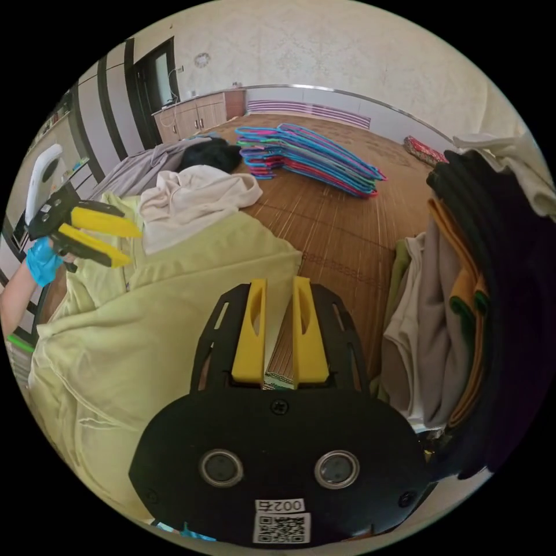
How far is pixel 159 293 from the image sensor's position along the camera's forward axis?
0.19 m

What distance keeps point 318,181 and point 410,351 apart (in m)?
0.45

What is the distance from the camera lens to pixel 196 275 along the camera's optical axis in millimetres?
213

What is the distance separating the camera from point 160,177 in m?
0.29

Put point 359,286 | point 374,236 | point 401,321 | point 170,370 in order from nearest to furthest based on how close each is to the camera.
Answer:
point 170,370 → point 401,321 → point 359,286 → point 374,236

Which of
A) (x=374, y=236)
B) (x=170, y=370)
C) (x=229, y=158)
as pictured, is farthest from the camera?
(x=229, y=158)

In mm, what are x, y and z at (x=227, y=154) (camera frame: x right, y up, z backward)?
(-153, 371, -382)

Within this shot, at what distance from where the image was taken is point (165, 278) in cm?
20.8

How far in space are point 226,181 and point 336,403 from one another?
377 mm

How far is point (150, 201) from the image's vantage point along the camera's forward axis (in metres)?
0.27

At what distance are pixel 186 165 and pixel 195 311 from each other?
0.50 metres

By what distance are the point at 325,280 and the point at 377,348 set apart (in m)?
0.13

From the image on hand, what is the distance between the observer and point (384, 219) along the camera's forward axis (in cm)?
33.7

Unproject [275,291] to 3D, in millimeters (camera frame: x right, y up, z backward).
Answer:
(-6, -15, -225)

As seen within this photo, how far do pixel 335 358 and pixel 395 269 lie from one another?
0.833 ft

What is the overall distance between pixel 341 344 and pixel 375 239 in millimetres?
309

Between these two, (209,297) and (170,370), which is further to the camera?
(209,297)

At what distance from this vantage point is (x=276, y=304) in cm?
21.7

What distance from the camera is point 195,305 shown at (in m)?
0.19

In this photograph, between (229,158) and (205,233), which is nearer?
(205,233)

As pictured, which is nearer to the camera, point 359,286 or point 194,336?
point 194,336

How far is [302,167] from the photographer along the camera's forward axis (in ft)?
1.25

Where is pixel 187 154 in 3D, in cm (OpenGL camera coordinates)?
(-30.4, 41.6, -39.1)
